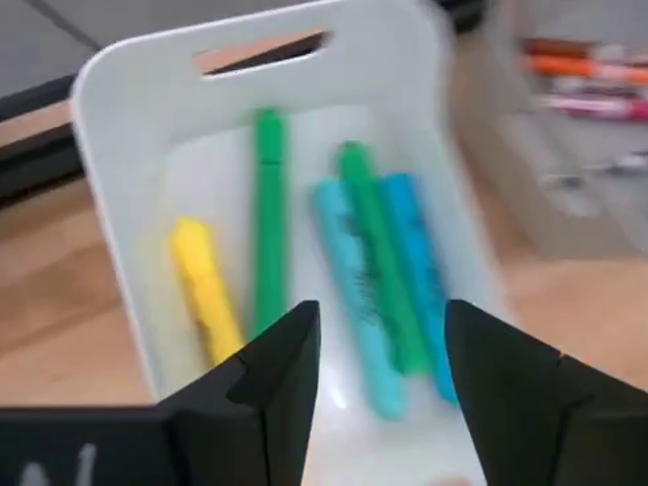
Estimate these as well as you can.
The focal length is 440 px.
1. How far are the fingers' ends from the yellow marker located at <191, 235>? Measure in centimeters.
My estimate: 12.7 cm.
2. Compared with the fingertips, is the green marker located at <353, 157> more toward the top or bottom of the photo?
The green marker located at <353, 157> is nearer the top of the photo than the fingertips.
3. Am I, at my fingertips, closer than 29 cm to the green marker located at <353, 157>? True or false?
true
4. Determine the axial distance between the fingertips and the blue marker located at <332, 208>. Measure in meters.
Around 0.109 m forward.
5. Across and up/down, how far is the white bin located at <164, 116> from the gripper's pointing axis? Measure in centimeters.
The gripper should go 8.8 cm left and 4.4 cm up.
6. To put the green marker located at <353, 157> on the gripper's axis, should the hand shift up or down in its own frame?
Shift up.
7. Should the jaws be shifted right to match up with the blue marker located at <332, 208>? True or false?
false
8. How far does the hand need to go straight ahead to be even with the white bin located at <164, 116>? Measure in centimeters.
Around 9.5 cm to go.
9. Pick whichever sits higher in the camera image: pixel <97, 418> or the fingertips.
The fingertips are higher in the camera image.
